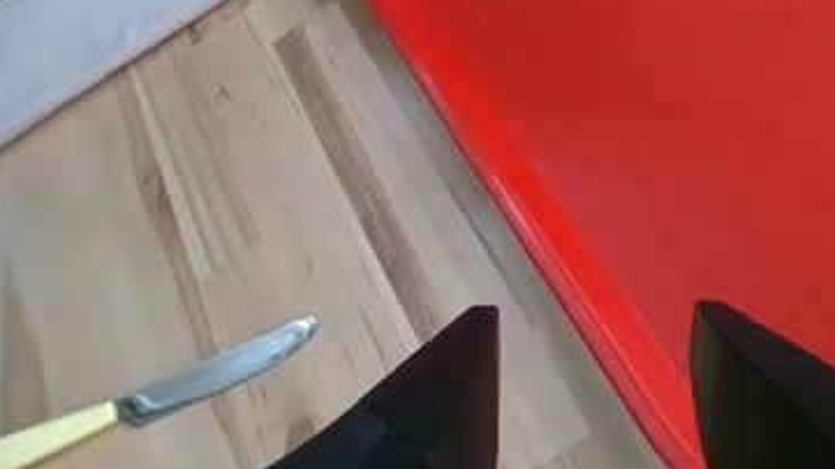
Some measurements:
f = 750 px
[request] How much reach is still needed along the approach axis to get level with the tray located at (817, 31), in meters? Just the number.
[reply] 0.224
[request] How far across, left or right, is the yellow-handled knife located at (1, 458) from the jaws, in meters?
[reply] 0.257 to the left
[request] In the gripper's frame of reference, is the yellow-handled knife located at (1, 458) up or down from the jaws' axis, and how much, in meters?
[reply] 0.181 down
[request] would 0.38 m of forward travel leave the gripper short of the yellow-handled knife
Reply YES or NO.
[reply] NO.
